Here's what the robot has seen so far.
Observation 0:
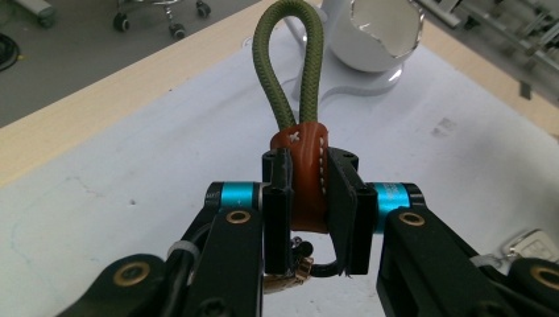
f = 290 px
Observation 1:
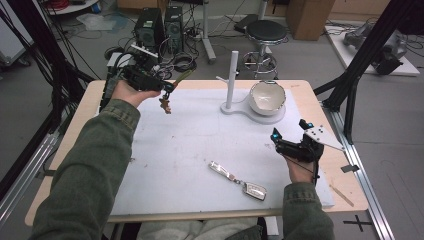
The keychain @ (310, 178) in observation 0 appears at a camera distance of four inches.
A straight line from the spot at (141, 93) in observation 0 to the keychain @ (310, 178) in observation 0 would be fourteen inches long.
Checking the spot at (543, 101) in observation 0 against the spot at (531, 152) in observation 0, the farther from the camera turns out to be the spot at (543, 101) in observation 0.
